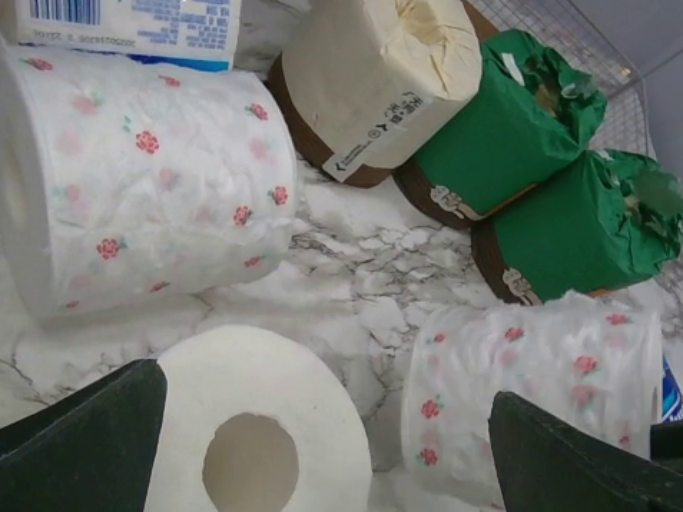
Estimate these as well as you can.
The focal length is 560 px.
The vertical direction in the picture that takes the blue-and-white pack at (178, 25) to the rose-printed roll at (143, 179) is down.
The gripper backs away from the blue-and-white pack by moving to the right.
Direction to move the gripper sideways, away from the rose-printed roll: right.
